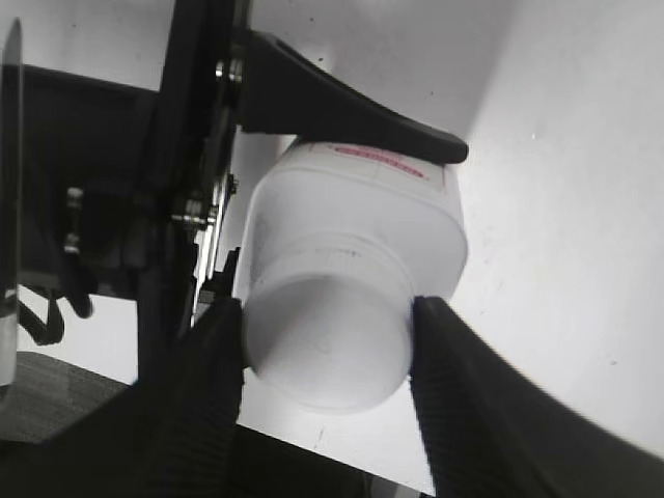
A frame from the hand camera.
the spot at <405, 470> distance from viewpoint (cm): 29.1
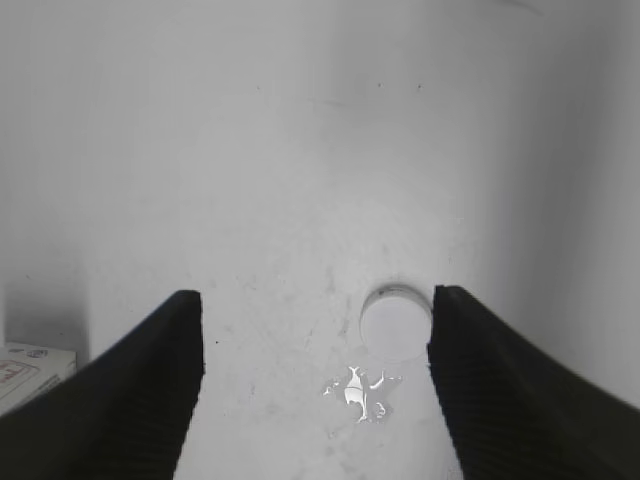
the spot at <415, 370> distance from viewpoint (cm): 27.4
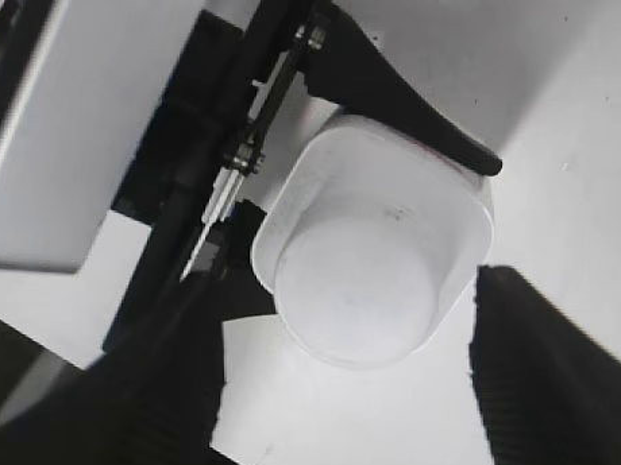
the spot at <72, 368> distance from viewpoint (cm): 36.3
